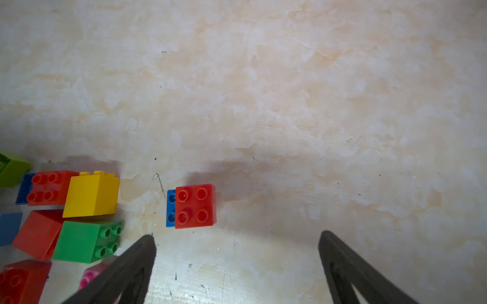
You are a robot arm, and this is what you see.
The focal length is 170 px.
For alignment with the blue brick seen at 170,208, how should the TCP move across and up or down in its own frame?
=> Go 6.4 cm left and 3.4 cm down.
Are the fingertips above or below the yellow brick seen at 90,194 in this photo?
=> In the photo, the fingertips are below the yellow brick seen at 90,194.
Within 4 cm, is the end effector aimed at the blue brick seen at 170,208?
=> no
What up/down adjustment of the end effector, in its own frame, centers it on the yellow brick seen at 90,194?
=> It's 3.2 cm down.
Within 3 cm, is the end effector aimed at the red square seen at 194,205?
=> no
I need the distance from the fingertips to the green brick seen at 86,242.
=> Around 16.3 cm, I'd say.
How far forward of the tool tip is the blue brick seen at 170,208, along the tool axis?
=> Approx. 5.7 cm.
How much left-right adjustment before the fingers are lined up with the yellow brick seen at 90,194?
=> 15.2 cm left.
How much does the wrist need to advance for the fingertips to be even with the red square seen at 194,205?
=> Estimated 4.6 cm.
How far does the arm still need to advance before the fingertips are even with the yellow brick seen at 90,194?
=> 7.3 cm.
